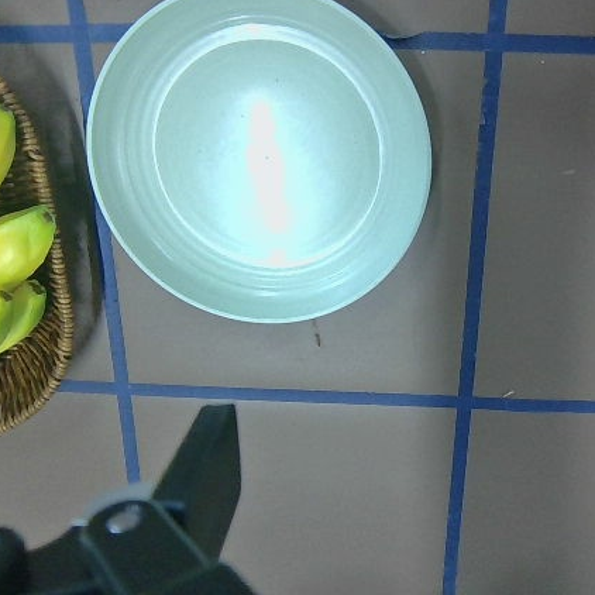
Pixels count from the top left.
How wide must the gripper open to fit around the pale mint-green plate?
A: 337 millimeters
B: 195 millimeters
B

